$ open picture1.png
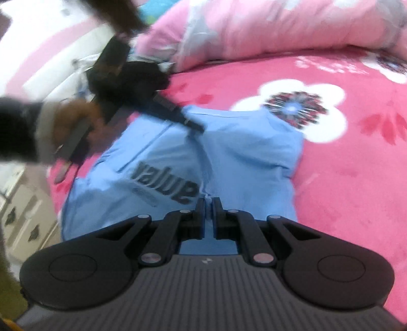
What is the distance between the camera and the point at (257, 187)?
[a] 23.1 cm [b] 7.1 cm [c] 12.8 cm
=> [a] 23.1 cm
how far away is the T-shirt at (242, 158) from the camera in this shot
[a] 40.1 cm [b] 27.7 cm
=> [b] 27.7 cm
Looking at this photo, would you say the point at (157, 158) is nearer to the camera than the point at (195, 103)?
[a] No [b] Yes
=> [b] Yes
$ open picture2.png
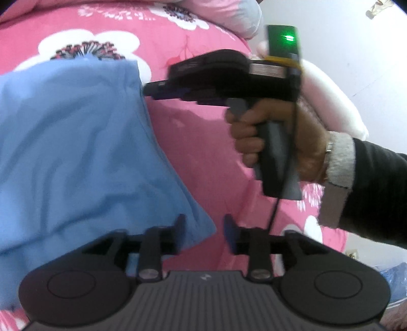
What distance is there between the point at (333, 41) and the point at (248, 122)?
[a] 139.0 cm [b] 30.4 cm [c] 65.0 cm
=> [a] 139.0 cm
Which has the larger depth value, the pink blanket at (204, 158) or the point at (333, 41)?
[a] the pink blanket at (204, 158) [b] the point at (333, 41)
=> [b] the point at (333, 41)
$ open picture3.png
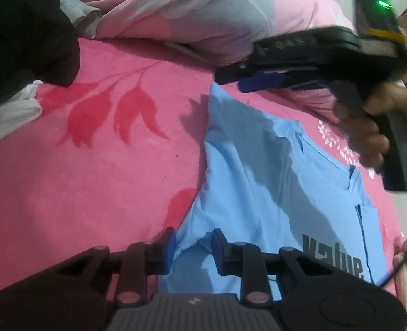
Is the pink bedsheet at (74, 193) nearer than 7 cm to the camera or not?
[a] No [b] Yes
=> [a] No
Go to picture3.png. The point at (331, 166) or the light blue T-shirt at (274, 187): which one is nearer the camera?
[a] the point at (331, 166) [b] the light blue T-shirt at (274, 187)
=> [b] the light blue T-shirt at (274, 187)
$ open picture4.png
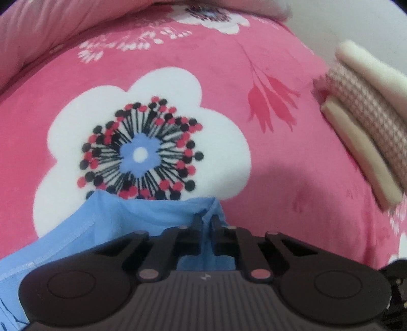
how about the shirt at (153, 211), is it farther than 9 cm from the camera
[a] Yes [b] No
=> [a] Yes
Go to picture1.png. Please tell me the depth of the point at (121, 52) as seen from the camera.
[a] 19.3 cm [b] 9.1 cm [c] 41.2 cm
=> [a] 19.3 cm
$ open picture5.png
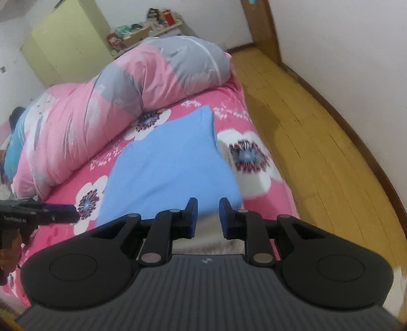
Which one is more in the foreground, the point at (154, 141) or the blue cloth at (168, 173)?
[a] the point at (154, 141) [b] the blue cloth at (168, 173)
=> [b] the blue cloth at (168, 173)
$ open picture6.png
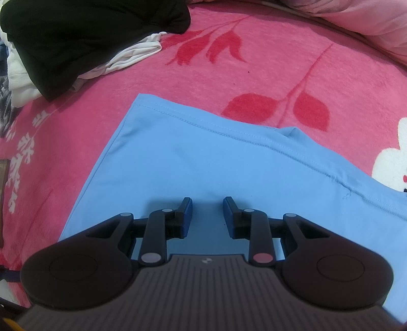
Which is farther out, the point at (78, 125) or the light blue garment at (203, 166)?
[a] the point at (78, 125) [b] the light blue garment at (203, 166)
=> [a] the point at (78, 125)
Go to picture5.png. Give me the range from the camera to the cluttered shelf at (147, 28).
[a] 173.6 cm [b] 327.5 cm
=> [a] 173.6 cm
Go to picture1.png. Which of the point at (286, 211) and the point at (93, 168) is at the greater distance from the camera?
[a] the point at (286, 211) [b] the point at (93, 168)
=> [b] the point at (93, 168)
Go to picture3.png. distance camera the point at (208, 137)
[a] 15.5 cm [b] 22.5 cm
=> [b] 22.5 cm
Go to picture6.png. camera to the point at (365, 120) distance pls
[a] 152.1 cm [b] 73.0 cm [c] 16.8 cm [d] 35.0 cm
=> [c] 16.8 cm
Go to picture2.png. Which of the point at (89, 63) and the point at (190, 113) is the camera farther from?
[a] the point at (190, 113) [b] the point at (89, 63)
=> [a] the point at (190, 113)
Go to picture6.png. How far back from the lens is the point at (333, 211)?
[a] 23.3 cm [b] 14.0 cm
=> [b] 14.0 cm
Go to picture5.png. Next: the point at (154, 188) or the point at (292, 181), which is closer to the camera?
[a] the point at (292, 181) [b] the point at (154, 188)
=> [b] the point at (154, 188)
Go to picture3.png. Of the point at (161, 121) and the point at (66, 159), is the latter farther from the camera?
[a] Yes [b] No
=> [b] No
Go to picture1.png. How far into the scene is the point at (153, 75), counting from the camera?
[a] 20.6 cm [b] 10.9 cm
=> [a] 20.6 cm
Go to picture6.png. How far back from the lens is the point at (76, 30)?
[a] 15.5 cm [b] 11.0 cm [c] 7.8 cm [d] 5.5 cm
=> [a] 15.5 cm
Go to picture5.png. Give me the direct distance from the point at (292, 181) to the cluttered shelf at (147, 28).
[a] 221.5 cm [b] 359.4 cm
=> [a] 221.5 cm
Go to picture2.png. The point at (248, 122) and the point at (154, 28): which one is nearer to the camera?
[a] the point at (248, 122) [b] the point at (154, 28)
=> [a] the point at (248, 122)
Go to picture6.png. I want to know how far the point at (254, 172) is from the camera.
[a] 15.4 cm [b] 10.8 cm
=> [a] 15.4 cm
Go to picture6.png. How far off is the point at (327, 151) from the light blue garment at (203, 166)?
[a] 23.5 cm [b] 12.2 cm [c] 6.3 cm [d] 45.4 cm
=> [b] 12.2 cm
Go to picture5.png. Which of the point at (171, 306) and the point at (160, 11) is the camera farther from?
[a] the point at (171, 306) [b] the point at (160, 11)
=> [b] the point at (160, 11)
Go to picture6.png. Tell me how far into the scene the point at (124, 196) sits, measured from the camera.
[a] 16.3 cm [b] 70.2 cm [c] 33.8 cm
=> [a] 16.3 cm
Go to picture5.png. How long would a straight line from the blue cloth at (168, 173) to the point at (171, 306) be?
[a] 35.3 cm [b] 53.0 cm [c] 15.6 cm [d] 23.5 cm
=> [d] 23.5 cm
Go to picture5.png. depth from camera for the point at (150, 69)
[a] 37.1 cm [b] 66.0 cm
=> [b] 66.0 cm
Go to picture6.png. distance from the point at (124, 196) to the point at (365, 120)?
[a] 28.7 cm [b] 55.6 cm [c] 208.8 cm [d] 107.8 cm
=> [a] 28.7 cm
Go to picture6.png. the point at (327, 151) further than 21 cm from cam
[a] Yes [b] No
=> [b] No
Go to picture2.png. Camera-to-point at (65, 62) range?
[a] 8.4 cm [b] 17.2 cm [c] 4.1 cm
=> [b] 17.2 cm
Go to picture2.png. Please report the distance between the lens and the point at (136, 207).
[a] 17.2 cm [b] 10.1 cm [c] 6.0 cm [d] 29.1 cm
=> [a] 17.2 cm
